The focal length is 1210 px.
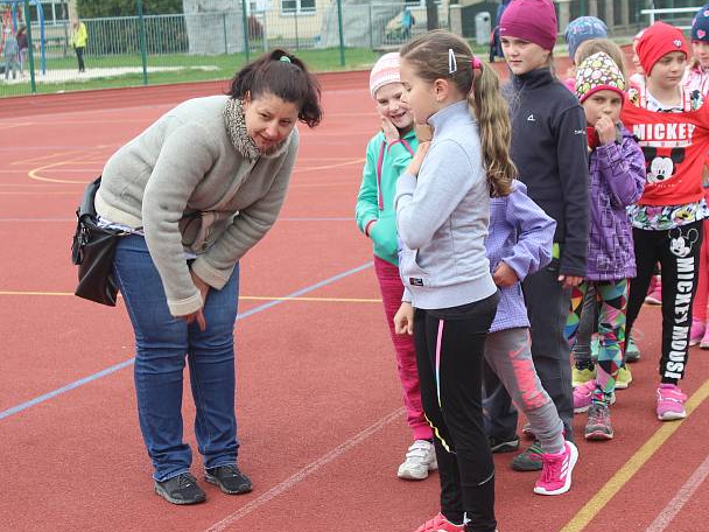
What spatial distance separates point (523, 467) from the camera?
5109 millimetres

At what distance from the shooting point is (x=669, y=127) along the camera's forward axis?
18.5 ft

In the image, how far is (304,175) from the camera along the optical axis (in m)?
15.1

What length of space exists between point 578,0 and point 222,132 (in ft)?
132

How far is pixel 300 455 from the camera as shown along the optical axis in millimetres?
5425

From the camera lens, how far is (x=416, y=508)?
4.78m

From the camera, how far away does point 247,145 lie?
15.1 feet

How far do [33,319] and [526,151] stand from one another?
4600mm

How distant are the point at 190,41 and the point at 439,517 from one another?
3298 centimetres

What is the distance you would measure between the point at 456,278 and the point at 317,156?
13151mm

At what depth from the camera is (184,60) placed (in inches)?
1404

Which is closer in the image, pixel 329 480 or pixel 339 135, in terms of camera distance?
pixel 329 480

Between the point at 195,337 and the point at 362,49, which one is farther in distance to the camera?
the point at 362,49

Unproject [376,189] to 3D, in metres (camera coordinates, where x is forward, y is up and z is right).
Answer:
(5.02, 0.32, 0.09)

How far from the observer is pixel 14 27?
34382 millimetres

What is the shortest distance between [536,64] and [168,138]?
1.48 meters

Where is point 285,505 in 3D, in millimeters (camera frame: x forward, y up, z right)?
(4858, -960, -278)

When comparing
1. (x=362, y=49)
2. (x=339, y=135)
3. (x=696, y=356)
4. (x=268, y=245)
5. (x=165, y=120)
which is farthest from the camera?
(x=362, y=49)

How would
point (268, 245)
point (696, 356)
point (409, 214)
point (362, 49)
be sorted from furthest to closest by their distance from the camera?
point (362, 49) > point (268, 245) > point (696, 356) > point (409, 214)

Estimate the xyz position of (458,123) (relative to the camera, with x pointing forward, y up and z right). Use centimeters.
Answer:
(400, 47, 34)

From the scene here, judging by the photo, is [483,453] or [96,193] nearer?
[483,453]

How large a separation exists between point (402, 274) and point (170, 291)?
1.01 m

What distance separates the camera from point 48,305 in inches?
343
